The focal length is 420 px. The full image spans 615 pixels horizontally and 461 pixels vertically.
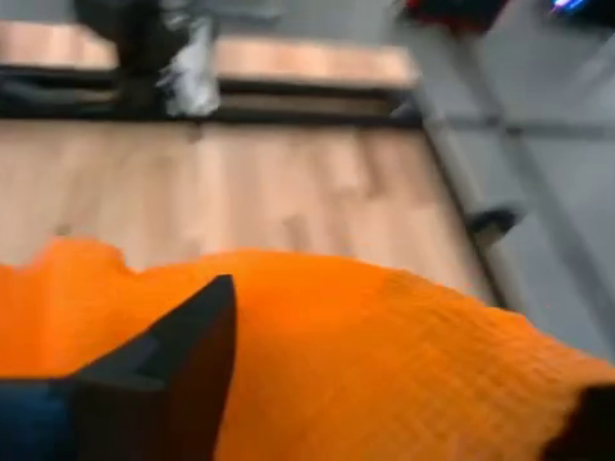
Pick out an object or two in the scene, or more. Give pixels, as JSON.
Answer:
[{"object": "bandage", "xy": [356, 346]}]

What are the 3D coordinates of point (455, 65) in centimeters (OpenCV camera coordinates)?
(76.0, -85.2, 218.0)

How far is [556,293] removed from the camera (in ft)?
5.017

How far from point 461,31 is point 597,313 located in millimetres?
1653

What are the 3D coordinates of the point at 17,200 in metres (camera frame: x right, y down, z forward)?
(-0.297, -0.031, 0.398)

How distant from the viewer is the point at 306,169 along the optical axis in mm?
505

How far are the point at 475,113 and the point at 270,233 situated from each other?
185.4 cm

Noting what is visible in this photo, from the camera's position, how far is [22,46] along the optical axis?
0.513 metres

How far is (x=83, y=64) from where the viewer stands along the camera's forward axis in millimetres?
517

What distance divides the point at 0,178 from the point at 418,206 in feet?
1.533

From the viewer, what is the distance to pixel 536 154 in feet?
6.348

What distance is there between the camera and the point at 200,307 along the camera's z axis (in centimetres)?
8.2

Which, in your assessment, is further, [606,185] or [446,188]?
[606,185]

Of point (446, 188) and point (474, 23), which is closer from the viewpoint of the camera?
point (446, 188)

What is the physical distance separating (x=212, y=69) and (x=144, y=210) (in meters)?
0.228

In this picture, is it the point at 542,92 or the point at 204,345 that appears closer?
the point at 204,345

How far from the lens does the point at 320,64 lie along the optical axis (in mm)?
619

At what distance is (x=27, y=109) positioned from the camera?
44.4 centimetres
